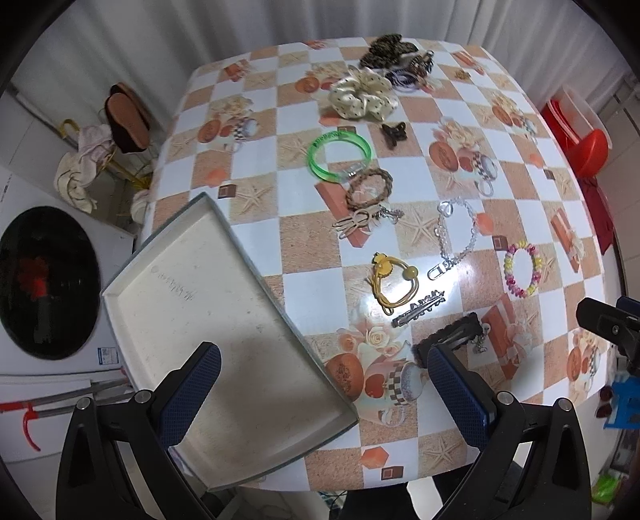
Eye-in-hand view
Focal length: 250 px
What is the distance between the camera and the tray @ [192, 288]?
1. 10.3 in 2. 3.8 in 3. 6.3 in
1

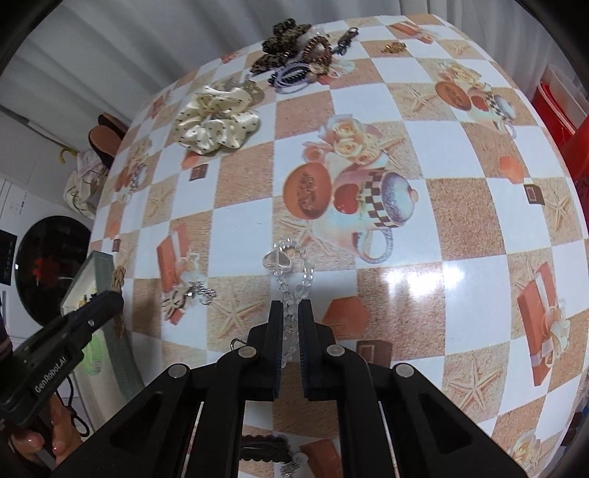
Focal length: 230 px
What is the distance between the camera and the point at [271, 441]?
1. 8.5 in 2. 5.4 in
2

